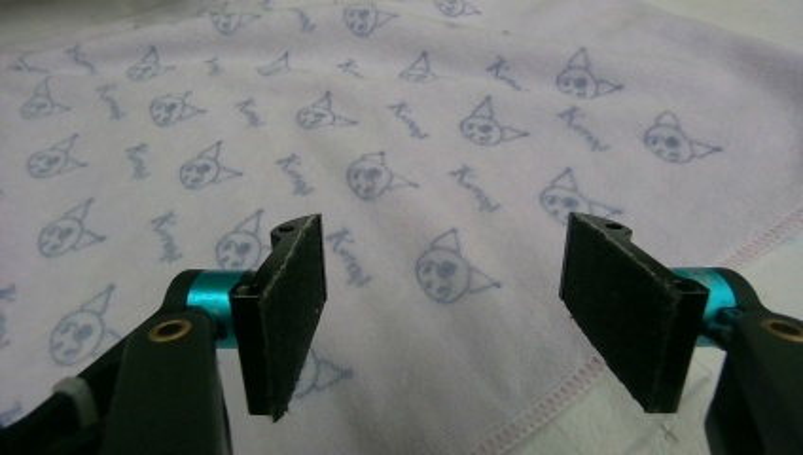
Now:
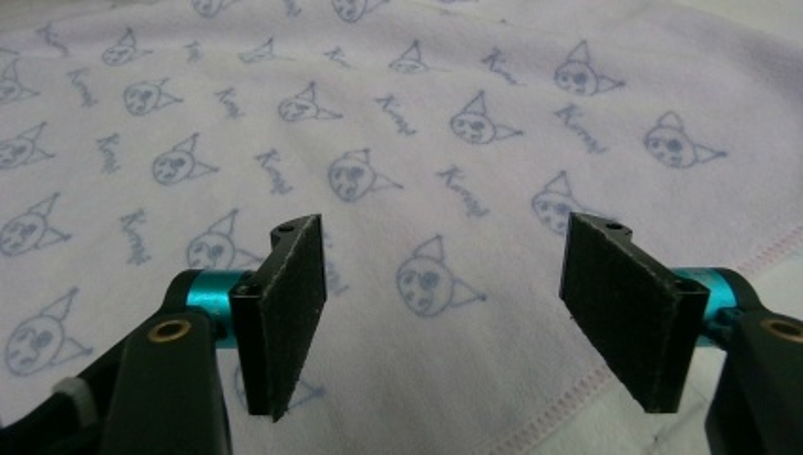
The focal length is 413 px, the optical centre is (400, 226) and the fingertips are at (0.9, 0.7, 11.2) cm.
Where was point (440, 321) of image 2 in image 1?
[458, 306]
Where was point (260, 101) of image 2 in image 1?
[279, 110]
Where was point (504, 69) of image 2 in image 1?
[509, 76]
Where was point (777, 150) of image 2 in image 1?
[770, 145]
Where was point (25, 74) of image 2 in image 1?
[56, 91]
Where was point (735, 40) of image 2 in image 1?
[725, 45]
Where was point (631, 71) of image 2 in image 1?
[628, 75]
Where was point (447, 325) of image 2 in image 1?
[466, 310]
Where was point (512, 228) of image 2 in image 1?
[522, 221]
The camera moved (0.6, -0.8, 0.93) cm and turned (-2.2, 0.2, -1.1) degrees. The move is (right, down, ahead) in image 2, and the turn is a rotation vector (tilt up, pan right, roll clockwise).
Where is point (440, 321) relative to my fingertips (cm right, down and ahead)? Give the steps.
Match in image 1: (458, 306)
Lens distortion: small
With the camera's turn undone = (458, 306) rotated by (2.2, -0.2, 1.1) degrees = (455, 291)
Shift in y = 291 - 321 = -30 px
Pixels from centre = 291 - 226 = 65 px
Depth = (focal length · move down - pixels from centre · move ahead) / shift = (413 · (-0.8) - 65 · 0.93) / (-30) = (-330.4 - 60.45) / (-30) = -390.85 / (-30) = 13.0 cm
Right of the camera = (x - centre x) · depth / focal length = (440 - 400) · 13.0 / 413 = 1.3 cm
Down from the camera = (y - centre y) · depth / focal length = (321 - 226) · 13.0 / 413 = 3.0 cm
Offset = (right, down, depth) - fingertips = (1.3, 3.0, 13.0) - (0.9, 0.7, 11.2) = (0.4, 2.3, 1.8) cm
Between the fingers? no
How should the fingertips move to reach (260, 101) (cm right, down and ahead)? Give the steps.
Match in image 1: (279, 110)
Lens distortion: small
With the camera's turn undone = (279, 110) rotated by (2.2, -0.2, 1.1) degrees = (278, 90)
Shift in x = 278 - 260 = 18 px
Pixels from centre = 278 - 400 = -122 px
Depth = (focal length · move right - pixels from centre · move ahead) / shift = (413 · 0.6 - (-122) · 0.93) / 18 = (247.8 - (-113.46)) / 18 = 361.26 / 18 = 20.1 cm
Right of the camera = (x - centre x) · depth / focal length = (260 - 400) · 20.1 / 413 = -6.8 cm
Down from the camera = (y - centre y) · depth / focal length = (101 - 226) · 20.1 / 413 = -6.1 cm
Offset = (right, down, depth) - fingertips = (-6.8, -6.1, 20.1) - (0.9, 0.7, 11.2) = (-7.7, -6.8, 8.9) cm
Between the fingers? no
